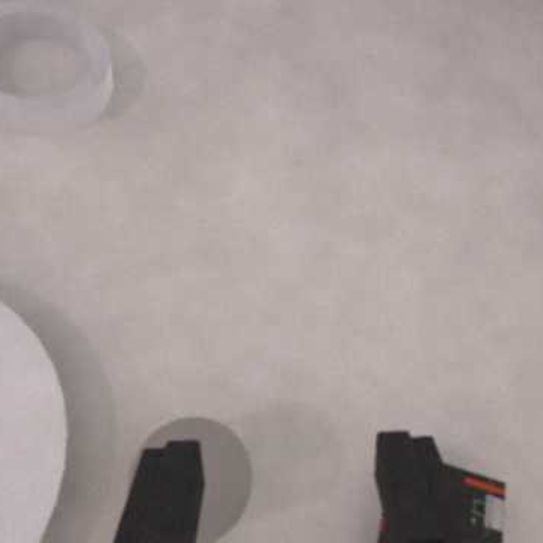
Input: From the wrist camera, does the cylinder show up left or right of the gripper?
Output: left
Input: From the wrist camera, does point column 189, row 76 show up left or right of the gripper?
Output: left
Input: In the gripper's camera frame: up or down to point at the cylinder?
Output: down
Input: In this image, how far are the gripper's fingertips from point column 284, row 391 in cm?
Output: 18.4
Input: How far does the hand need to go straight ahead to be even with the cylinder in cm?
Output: 7.3
